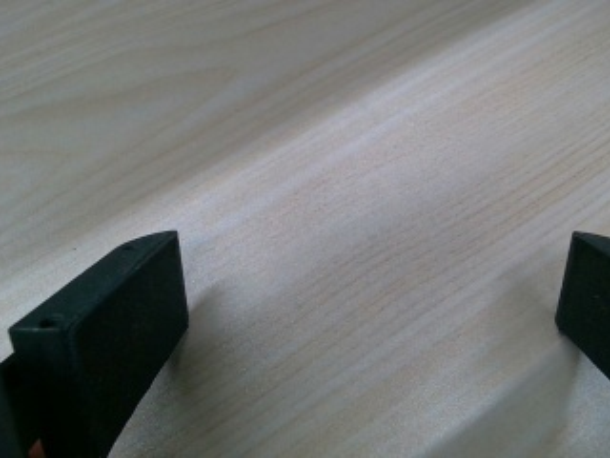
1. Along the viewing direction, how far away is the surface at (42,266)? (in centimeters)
About 14.2 centimeters
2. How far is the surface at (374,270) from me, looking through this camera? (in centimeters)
About 13.4 centimeters
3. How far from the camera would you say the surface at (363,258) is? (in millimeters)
About 136 millimeters
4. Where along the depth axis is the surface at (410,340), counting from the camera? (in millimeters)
About 123 millimeters
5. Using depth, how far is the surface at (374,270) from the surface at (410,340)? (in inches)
About 1.0 inches
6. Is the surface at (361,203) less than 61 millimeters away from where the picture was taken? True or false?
False
